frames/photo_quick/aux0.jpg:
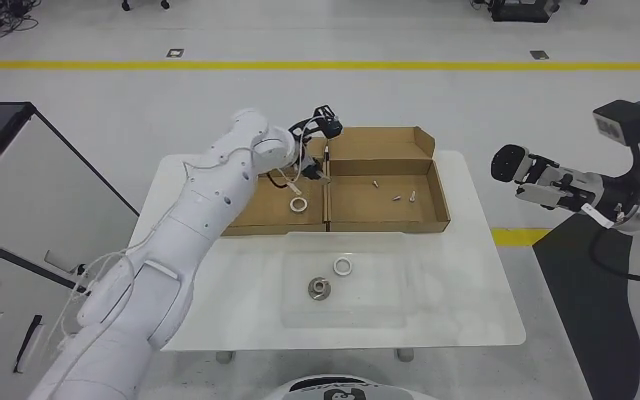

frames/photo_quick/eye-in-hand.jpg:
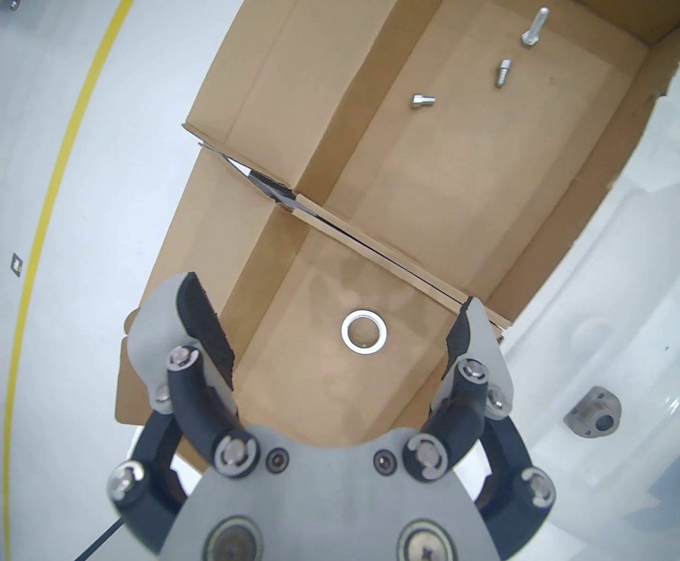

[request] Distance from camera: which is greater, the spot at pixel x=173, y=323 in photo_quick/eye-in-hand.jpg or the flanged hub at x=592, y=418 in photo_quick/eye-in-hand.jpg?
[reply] The flanged hub at x=592, y=418 in photo_quick/eye-in-hand.jpg.
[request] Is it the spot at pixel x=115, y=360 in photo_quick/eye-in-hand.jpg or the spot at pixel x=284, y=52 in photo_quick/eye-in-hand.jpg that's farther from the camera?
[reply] The spot at pixel x=115, y=360 in photo_quick/eye-in-hand.jpg.
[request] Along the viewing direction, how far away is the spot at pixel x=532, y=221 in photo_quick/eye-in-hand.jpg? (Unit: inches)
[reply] 9.4 inches.
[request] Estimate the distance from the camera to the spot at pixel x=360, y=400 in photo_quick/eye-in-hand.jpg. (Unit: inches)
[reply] 11.8 inches.
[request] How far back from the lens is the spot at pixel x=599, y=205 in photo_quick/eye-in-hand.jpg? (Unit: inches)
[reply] 6.8 inches.
